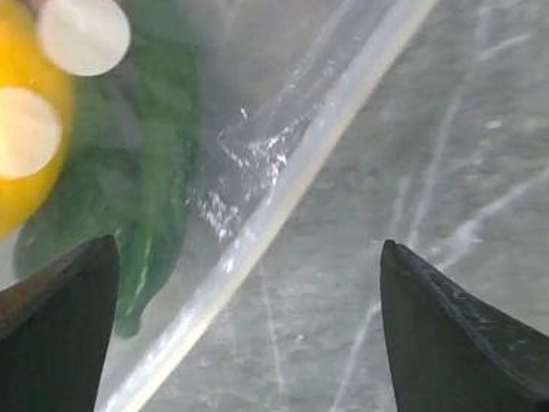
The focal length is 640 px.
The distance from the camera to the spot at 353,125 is 33.8 cm.
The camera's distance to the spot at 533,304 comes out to 35.6 cm.
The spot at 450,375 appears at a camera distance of 9.2 cm.
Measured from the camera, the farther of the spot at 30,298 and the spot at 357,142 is the spot at 357,142.
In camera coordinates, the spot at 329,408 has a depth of 37.5 cm.
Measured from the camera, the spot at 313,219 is 34.9 cm away.
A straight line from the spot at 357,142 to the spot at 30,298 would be 25.3 cm long.
